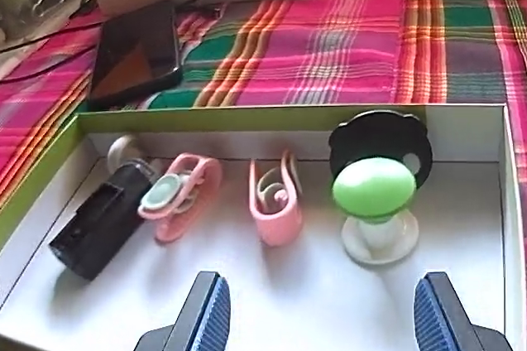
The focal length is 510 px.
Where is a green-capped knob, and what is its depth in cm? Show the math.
Position in the image: (369, 189)
Opposite edges: (332, 189), (415, 189)
Size in pixels = 415 - 332 = 83 px
Actual size ≈ 3.3 cm
Distance = focal length × actual size / size in pixels = 510 × 3.3 / 83 = 20.3 cm
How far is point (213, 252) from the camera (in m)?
0.230
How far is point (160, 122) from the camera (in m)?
0.271
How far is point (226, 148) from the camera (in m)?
0.271
